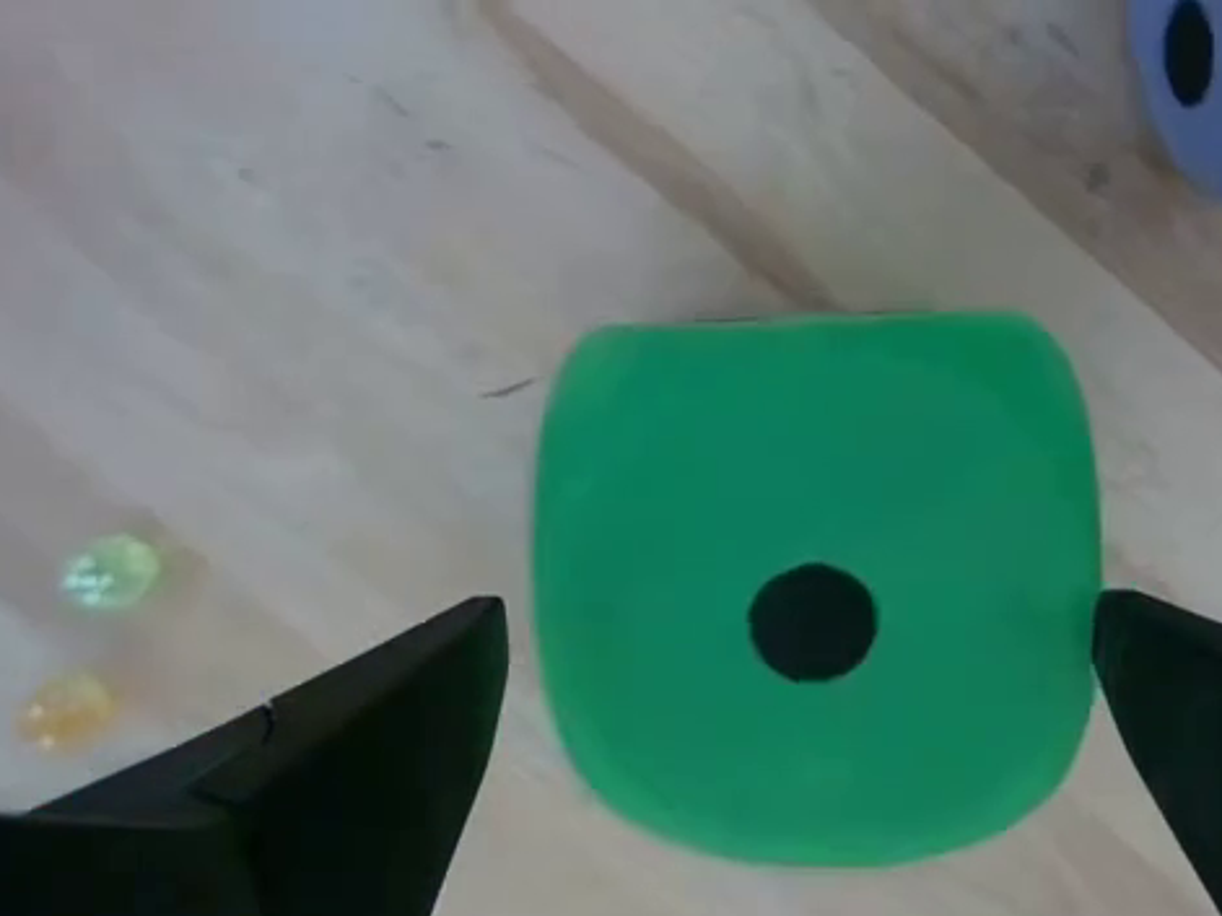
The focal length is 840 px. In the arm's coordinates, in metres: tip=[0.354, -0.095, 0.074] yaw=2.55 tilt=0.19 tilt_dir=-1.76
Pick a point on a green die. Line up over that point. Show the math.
Green die: pixel (813, 611)
Spot straight below the gripper: (800, 614)
Offset right in the image ~ 0.002 m
Offset up in the image ~ 0.001 m
Image right, in the arm's axes = (cos(yaw), sin(yaw)) = (cos(2.55), sin(2.55)) = (-0.830, 0.558)
Image up, in the arm's axes = (-sin(yaw), cos(yaw)) = (-0.558, -0.830)
Move = offset right * image right + offset up * image up = 0.002 * (-0.830, 0.558) + 0.001 * (-0.558, -0.830) = (-0.002, 0.000) m
Goal = tip + move = (0.354, -0.095) + (-0.002, 0.000) = (0.352, -0.095) m
Length of the move = sqrt((-0.002)**2 + 0.000**2) = 0.002 m
Lined up before the move (within 0.02 m)? 0.002 < 0.02, so yes
